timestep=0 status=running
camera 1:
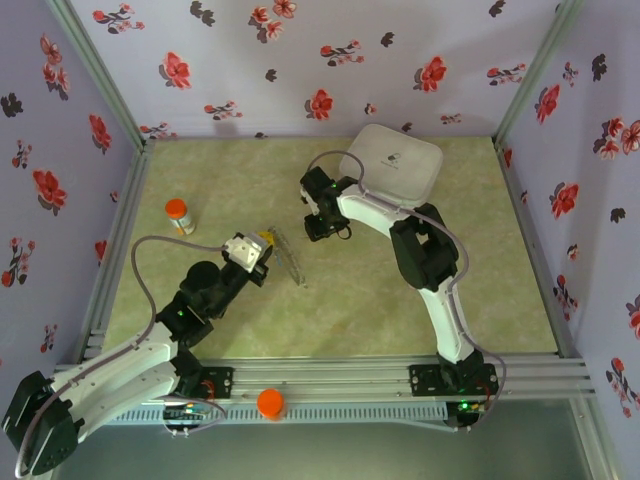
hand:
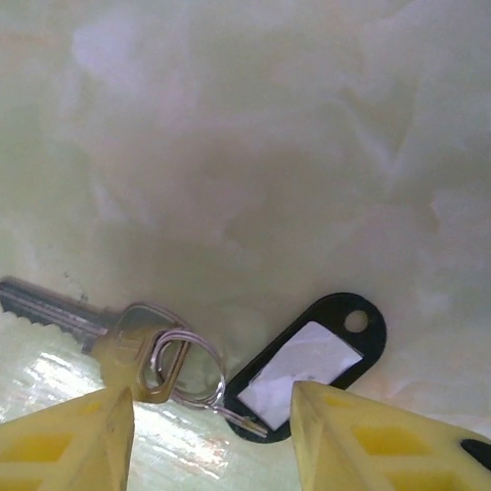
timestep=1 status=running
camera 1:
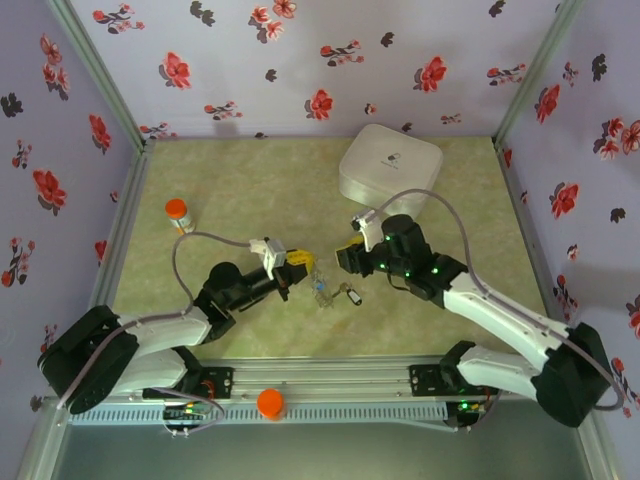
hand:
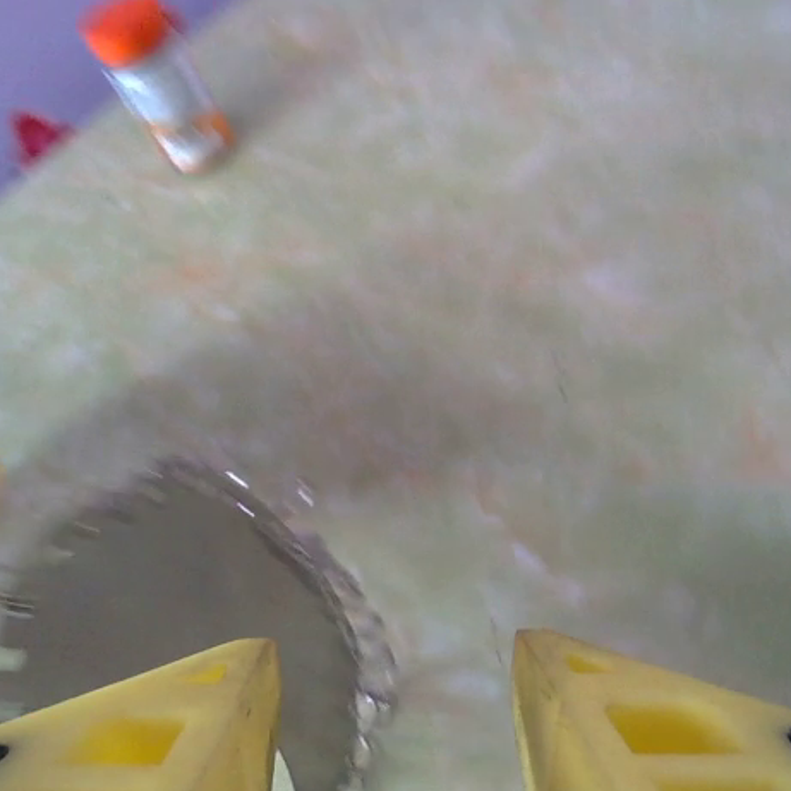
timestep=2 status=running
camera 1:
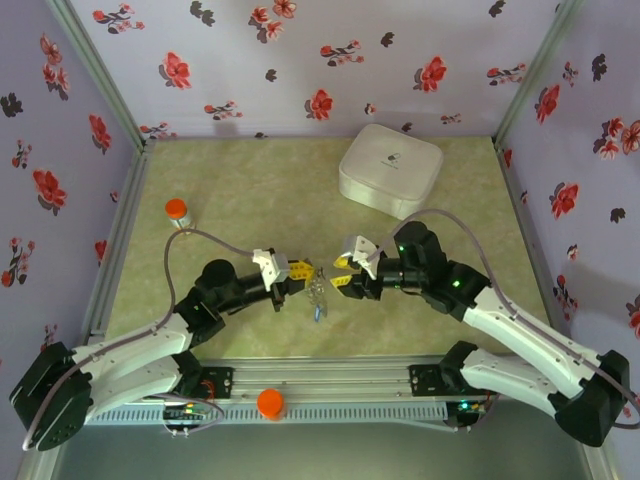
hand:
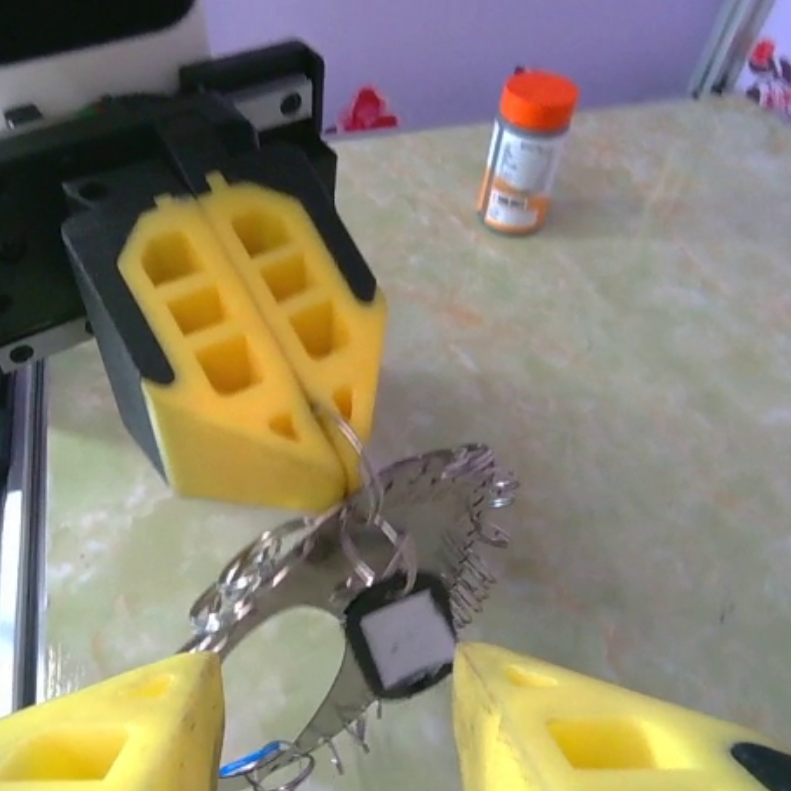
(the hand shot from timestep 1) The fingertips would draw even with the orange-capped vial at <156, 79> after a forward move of 0.408 m.
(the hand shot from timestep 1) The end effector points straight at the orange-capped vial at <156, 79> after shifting 0.148 m left and 0.083 m up.
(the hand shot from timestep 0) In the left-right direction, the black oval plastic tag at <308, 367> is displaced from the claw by 0.025 m right.
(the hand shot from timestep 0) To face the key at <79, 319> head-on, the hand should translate 0.034 m left and 0.011 m up.
